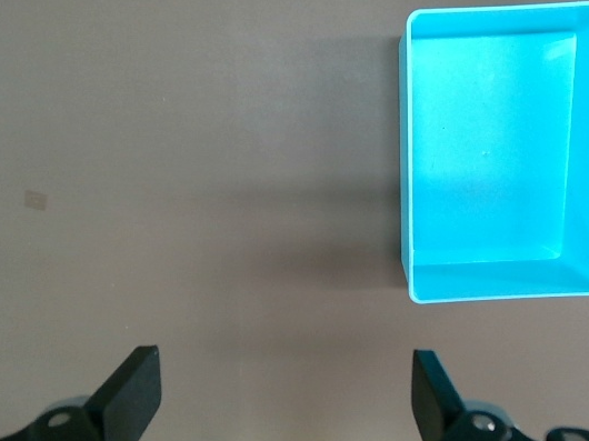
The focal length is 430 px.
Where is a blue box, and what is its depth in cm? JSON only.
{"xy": [519, 93], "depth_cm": 54.7}
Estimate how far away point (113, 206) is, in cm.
58.1
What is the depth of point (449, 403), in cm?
11.4
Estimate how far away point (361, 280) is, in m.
0.599
